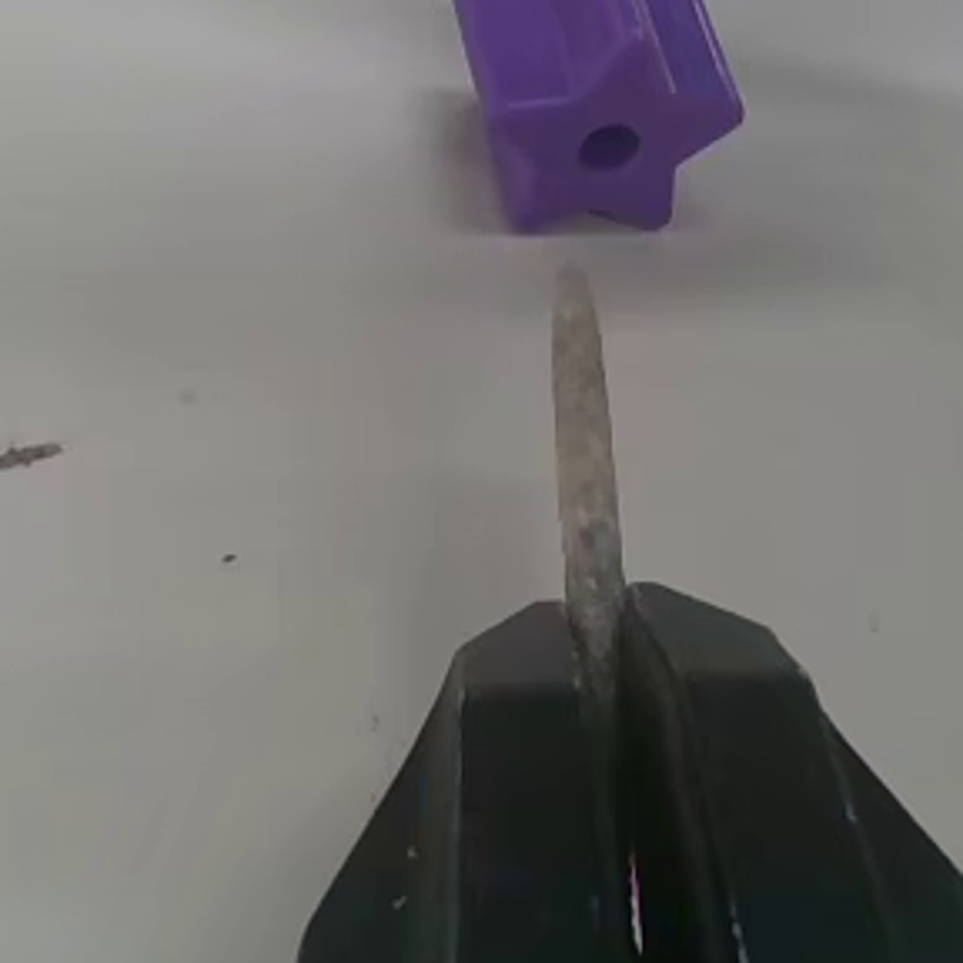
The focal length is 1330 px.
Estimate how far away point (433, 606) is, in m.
0.133
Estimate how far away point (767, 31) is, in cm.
20.0
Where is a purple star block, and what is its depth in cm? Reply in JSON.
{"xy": [590, 65], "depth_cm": 15.3}
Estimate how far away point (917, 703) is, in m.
0.134
